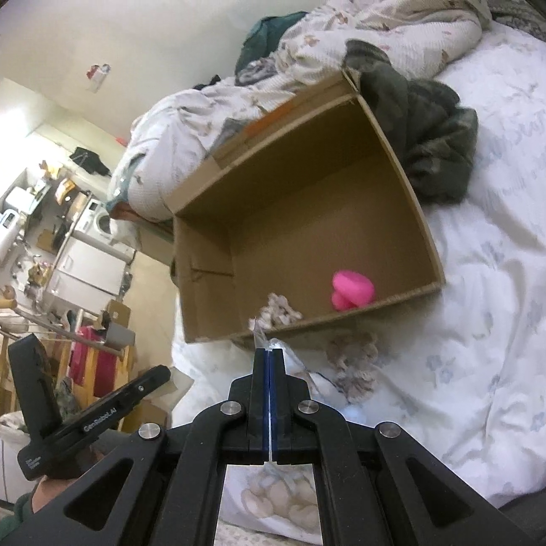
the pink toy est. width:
0.043 m
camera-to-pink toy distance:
0.239 m
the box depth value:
0.160 m
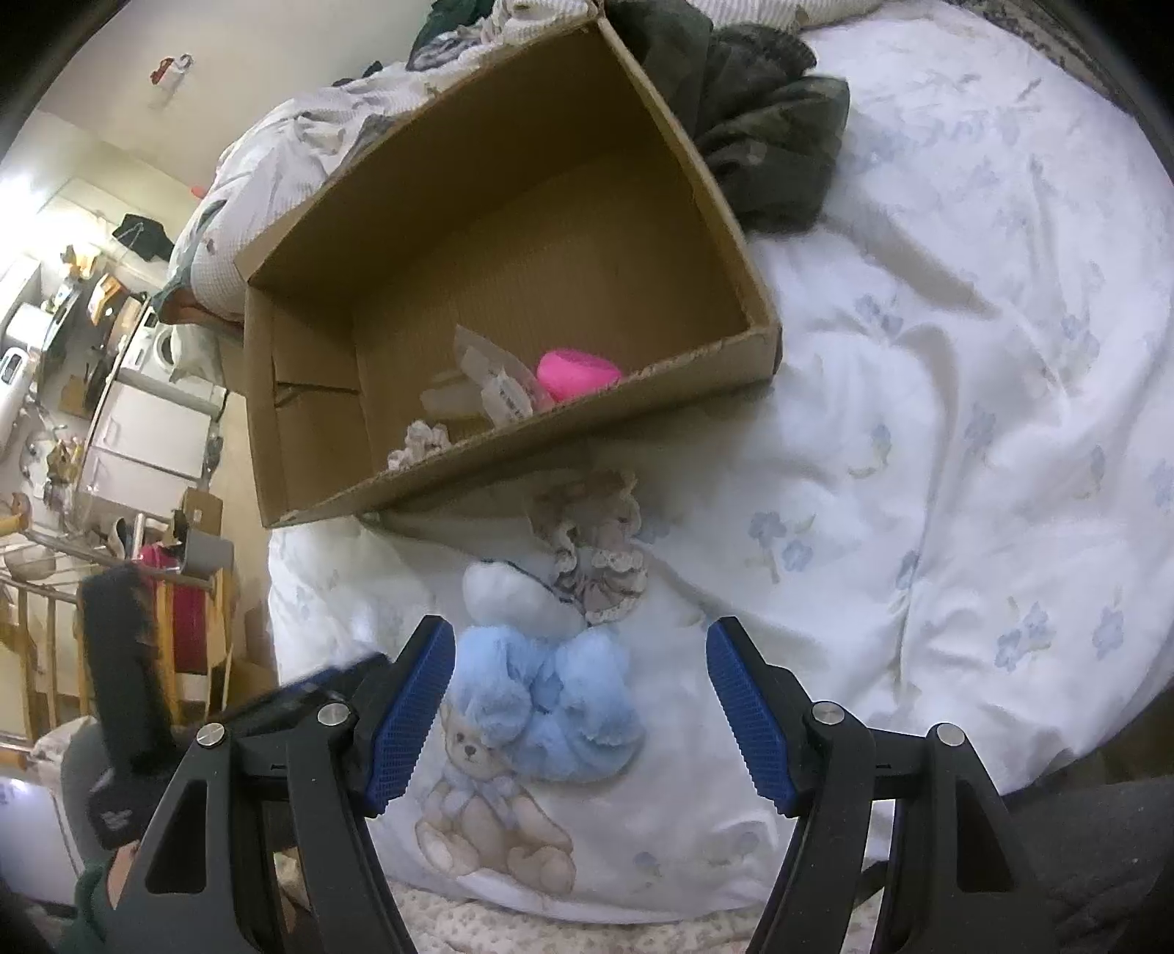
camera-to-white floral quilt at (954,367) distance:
0.143 m
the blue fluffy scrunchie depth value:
0.177 m
